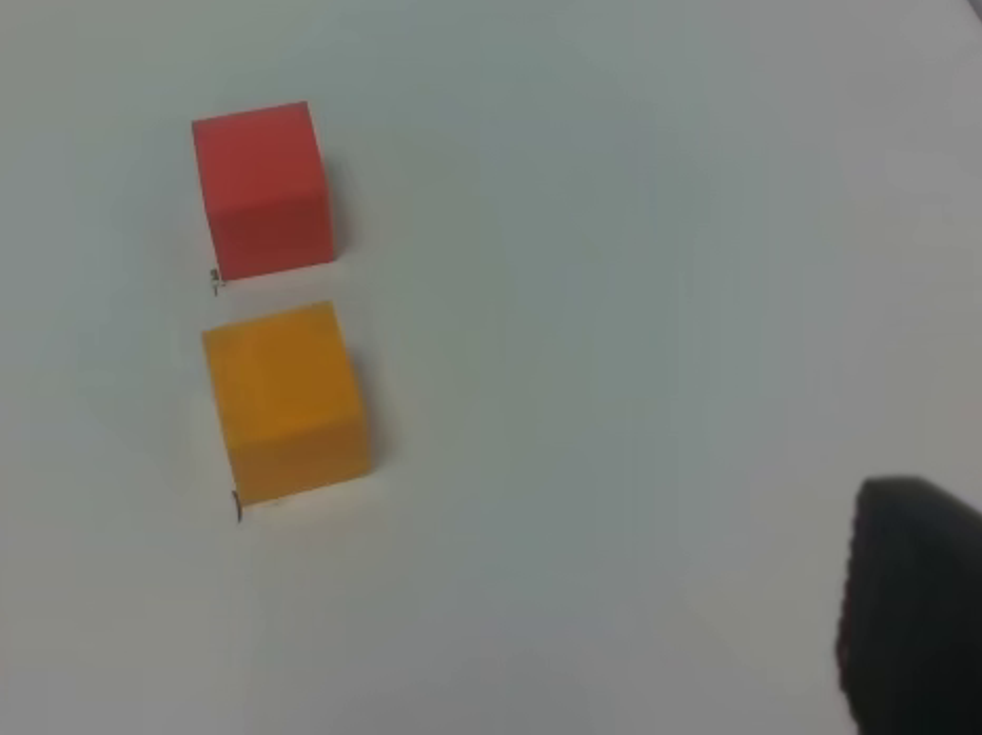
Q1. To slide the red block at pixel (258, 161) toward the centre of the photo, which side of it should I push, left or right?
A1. Left.

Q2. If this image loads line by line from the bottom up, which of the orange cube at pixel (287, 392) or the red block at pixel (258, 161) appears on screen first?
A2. The orange cube.

